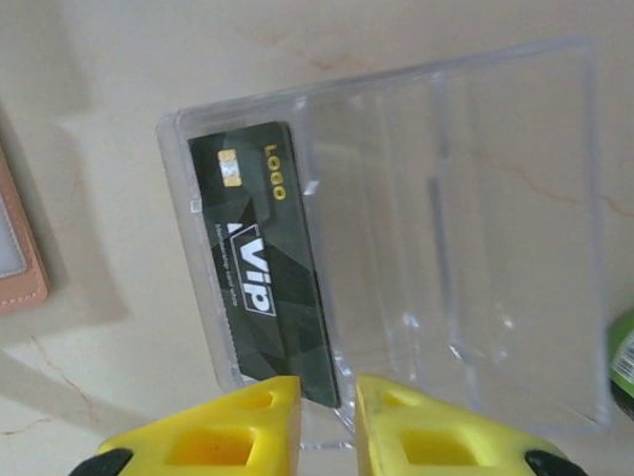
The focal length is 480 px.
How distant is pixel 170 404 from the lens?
0.626 feet

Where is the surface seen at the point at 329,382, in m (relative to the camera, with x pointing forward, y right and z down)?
(0.141, 0.004, 0.043)

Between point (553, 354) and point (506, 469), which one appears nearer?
point (506, 469)

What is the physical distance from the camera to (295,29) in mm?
159

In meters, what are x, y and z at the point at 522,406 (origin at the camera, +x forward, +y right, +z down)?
(0.196, 0.085, 0.070)

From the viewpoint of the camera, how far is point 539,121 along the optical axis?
0.169 m

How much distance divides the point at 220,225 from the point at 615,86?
0.148 meters

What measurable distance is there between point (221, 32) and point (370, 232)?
8.7 centimetres

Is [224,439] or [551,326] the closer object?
[224,439]

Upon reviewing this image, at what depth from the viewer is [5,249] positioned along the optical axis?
17.0 centimetres

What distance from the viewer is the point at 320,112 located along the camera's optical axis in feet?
0.545

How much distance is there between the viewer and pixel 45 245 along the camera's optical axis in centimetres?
17.4

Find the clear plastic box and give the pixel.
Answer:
(482,207)

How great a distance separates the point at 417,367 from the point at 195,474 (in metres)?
0.144

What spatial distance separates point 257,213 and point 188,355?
3.05 inches

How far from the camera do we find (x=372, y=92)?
0.541ft

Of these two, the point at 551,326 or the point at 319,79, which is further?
the point at 551,326

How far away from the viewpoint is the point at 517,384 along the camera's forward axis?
0.194m
